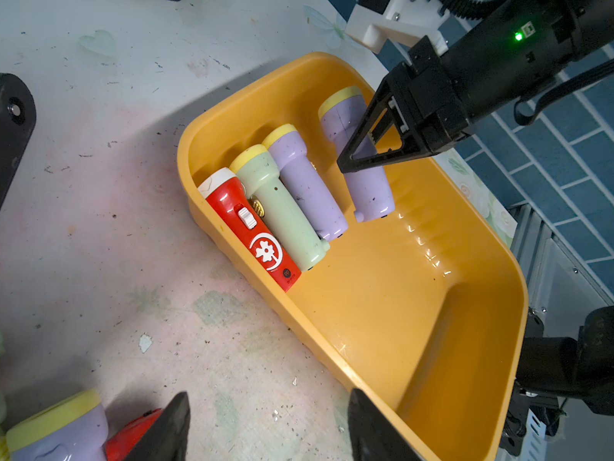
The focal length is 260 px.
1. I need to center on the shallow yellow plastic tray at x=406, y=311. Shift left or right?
right
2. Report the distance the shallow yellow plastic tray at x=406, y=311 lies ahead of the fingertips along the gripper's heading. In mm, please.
183
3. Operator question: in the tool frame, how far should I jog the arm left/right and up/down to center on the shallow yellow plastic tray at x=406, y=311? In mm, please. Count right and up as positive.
(167, -119)
